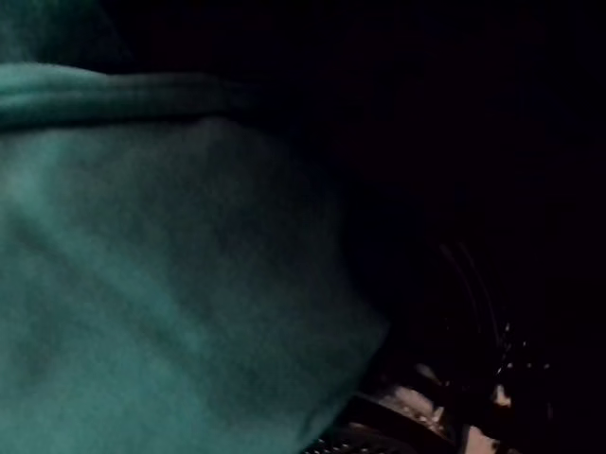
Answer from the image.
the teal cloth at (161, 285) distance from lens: 0.073 m
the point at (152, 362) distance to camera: 0.070 m
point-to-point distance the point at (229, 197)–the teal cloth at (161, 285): 0.028 m
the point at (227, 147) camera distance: 0.078 m
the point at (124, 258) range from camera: 0.073 m
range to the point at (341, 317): 0.074 m
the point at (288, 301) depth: 0.073 m
